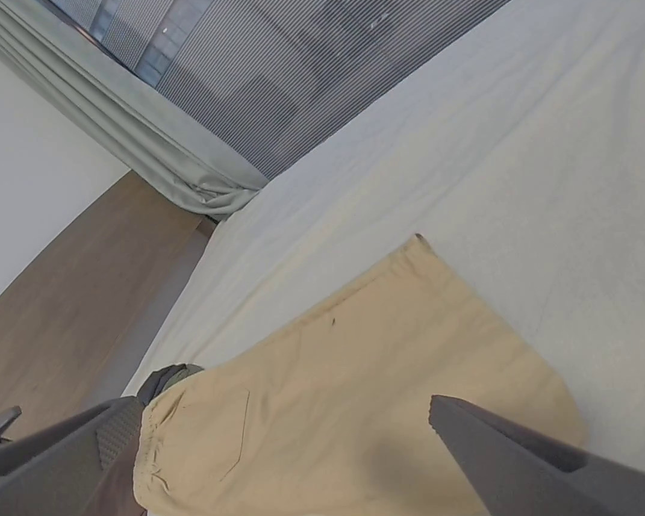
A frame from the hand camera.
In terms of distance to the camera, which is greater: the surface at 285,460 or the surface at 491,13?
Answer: surface at 491,13
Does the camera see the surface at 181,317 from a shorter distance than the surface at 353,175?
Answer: No
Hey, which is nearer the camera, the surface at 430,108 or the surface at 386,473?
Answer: surface at 386,473
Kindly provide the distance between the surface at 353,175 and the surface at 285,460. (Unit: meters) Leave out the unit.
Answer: 0.529
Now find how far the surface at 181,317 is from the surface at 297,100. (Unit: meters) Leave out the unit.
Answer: 0.883
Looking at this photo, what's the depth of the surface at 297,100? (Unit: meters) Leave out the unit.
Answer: 1.113
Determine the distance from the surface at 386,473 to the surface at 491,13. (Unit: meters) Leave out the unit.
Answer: 1.260
